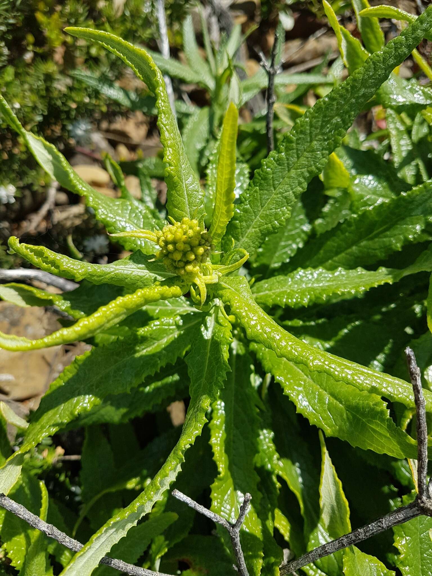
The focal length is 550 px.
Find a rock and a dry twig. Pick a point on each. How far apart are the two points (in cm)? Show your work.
Rock: pixel (92, 174), depth ≈ 48.8 cm
Dry twig: pixel (270, 87), depth ≈ 33.8 cm
Gap across the image ≈ 14.5 cm
Depth gap = 48.8 - 33.8 = 15.0 cm
Total distance = sqrt(gap across the image^2 + depth gap^2) = sqrt(14.5^2 + 15.0^2) = 20.9 cm
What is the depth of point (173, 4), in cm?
44.4
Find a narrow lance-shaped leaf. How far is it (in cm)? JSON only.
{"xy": [167, 126], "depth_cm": 25.1}
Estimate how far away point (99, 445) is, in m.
0.353
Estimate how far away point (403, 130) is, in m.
0.355
